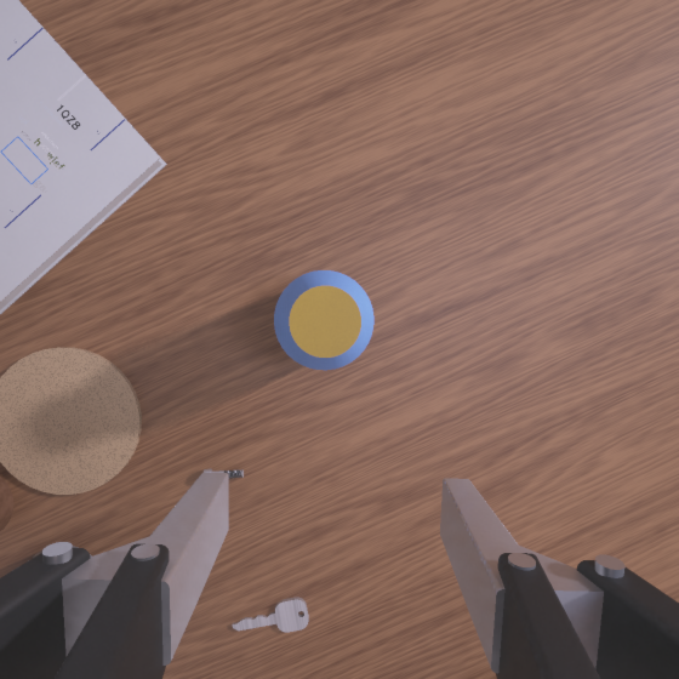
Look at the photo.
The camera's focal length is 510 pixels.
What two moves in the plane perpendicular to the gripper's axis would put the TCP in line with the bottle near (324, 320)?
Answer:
0.005 meters left, 0.038 meters up
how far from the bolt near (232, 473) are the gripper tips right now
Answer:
around 0.190 meters
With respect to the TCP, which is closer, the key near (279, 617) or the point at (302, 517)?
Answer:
the point at (302, 517)
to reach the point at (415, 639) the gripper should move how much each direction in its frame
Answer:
0.049 meters right, 0.173 meters down, 0.170 meters forward
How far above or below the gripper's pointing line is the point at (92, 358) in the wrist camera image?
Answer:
0.007 meters up
